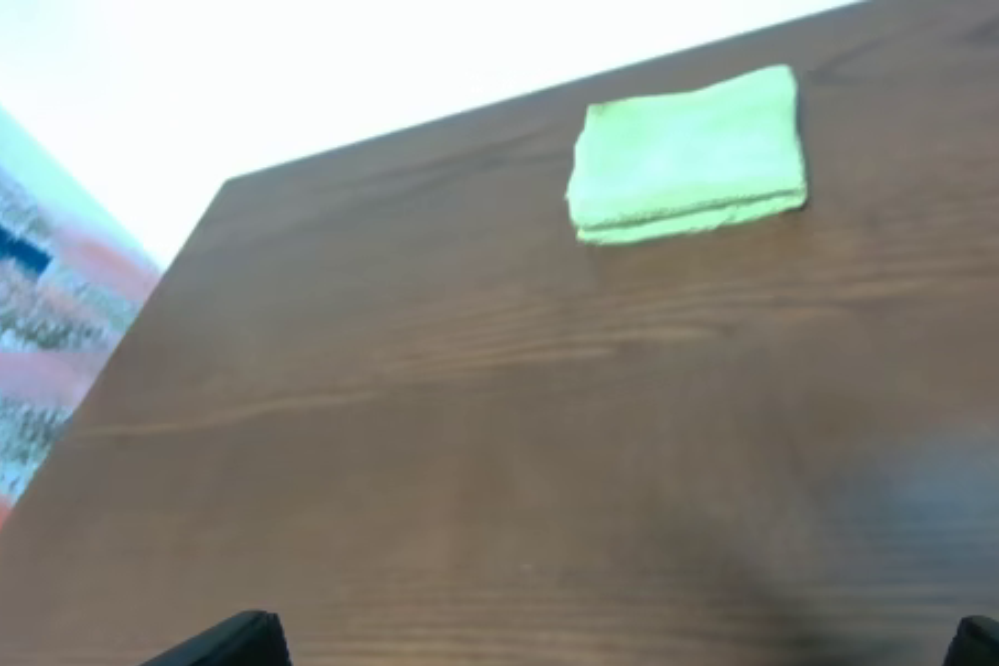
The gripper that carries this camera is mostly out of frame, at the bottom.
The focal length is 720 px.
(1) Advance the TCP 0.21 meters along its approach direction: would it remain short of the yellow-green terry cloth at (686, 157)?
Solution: Yes.
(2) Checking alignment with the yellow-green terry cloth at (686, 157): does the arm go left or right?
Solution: Right.
